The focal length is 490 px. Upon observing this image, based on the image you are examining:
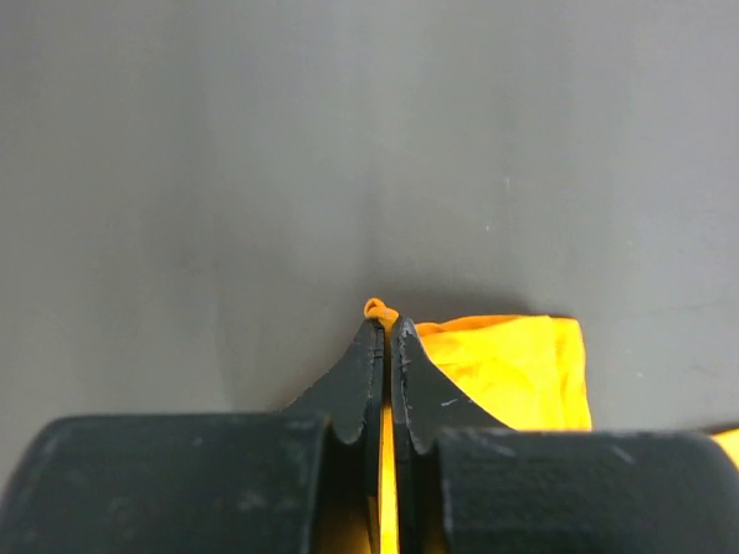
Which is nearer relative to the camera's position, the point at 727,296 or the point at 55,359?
the point at 55,359

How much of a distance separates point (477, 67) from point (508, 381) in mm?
140

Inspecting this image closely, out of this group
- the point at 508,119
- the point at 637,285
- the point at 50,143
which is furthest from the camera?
the point at 637,285

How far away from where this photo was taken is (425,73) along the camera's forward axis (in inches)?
8.21

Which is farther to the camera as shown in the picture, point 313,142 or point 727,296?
point 727,296

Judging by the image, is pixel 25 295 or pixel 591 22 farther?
pixel 591 22

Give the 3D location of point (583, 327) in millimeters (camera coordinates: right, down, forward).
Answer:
(107, 25, 239)

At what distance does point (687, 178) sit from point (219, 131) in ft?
0.756

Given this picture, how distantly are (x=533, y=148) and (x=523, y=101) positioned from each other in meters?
0.022

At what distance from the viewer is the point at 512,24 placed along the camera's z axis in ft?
0.703

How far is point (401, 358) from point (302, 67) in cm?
14.2

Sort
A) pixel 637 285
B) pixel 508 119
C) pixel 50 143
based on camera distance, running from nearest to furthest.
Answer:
pixel 50 143 < pixel 508 119 < pixel 637 285

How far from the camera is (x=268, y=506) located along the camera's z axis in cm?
3.1

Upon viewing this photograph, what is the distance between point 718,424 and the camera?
0.264 m

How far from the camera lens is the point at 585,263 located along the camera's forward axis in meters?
0.235

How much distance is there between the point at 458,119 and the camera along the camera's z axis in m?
0.214

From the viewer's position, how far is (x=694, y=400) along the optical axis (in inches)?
10.19

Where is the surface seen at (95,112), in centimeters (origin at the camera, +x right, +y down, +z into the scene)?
(-10.4, -6.2, 18.4)

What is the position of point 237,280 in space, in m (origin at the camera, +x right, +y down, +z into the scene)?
(-0.054, 0.001, 0.201)

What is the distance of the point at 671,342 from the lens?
252 millimetres

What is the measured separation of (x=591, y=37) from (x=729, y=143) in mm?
98

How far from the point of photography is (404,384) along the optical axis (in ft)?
0.304

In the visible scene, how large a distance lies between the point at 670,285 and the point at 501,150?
4.69 inches
